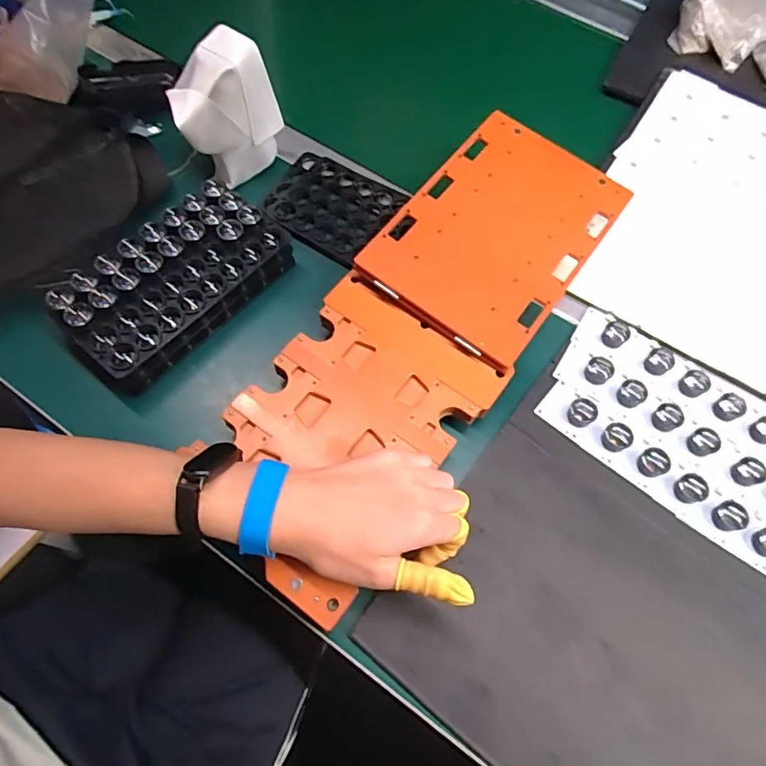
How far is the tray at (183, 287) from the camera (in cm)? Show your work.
Edge pixels: (75, 357), (253, 206)
Actual size ≈ 20.8 cm
Size in pixels = √((253 − 75)² + (357 − 206)²) = 233 px
Focal length ≈ 530 px
Distance = focal length × actual size ÷ size in pixels = 530 × 20.8 ÷ 233 = 47.3 cm
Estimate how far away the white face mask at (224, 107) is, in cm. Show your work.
Edge pixels: (191, 53), (274, 160)
Actual size ≈ 13.1 cm
Size in pixels = √((274 − 191)² + (160 − 53)²) = 135 px
Distance = focal length × actual size ÷ size in pixels = 530 × 13.1 ÷ 135 = 51.4 cm
